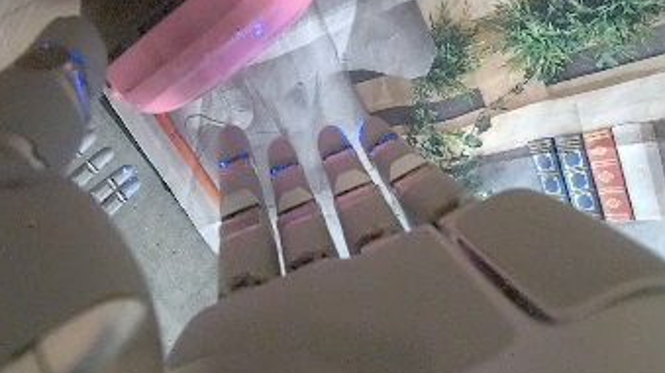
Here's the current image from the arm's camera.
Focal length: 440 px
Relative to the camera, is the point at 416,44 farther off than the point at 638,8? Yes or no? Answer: Yes
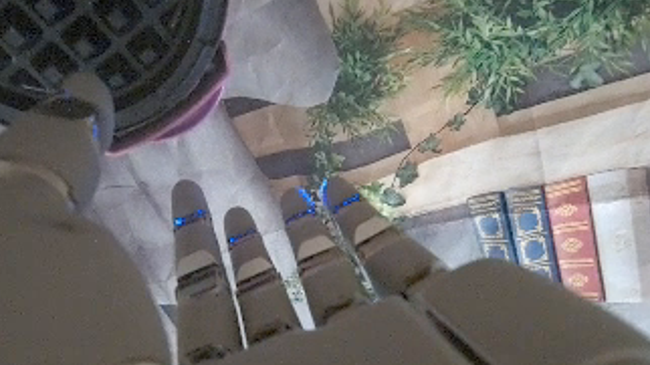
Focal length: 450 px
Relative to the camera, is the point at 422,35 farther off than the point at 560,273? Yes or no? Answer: No
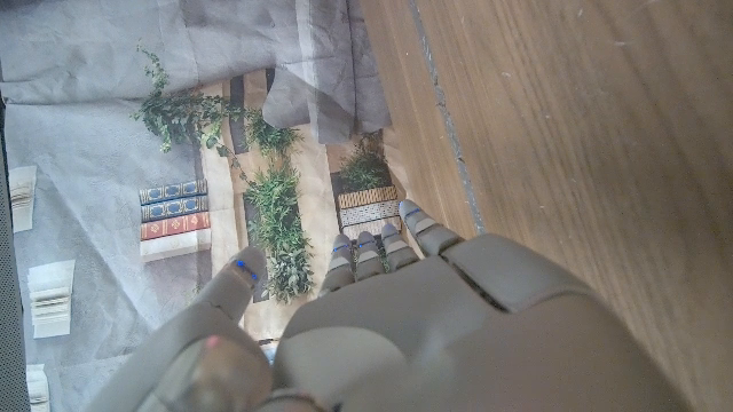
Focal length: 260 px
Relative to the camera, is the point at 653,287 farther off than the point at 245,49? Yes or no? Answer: No
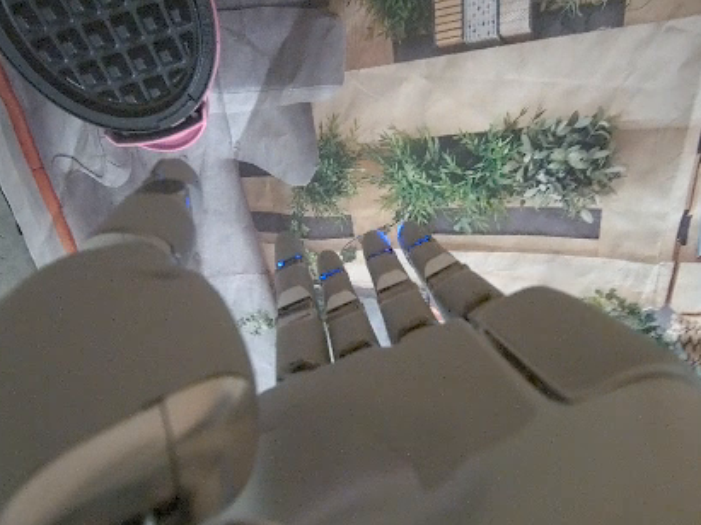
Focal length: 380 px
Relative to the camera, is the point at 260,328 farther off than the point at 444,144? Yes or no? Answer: Yes
